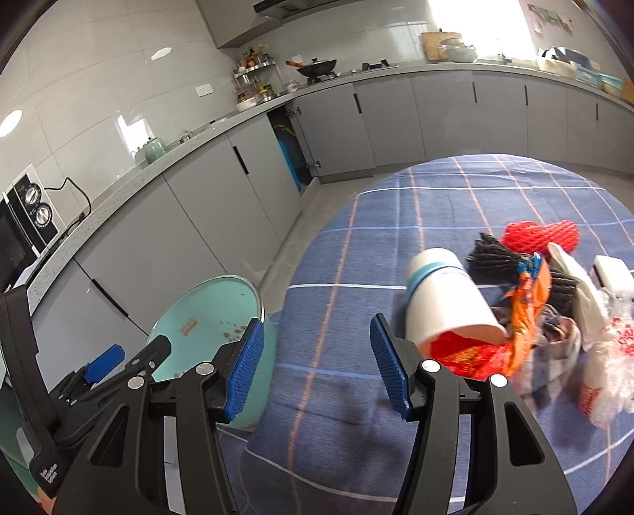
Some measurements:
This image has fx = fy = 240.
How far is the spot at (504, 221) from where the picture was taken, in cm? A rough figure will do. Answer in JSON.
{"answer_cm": 24}
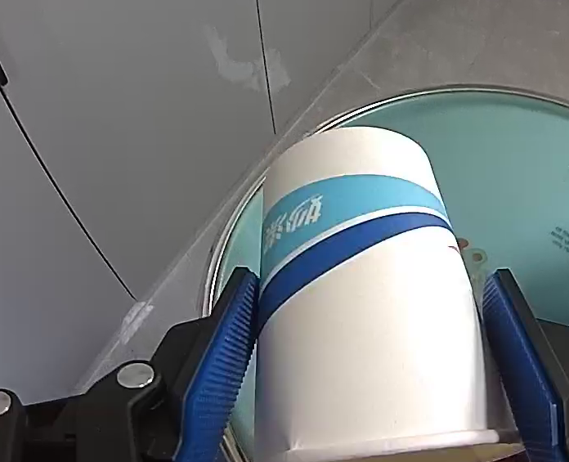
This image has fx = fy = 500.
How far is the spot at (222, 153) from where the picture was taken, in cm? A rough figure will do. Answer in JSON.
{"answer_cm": 80}
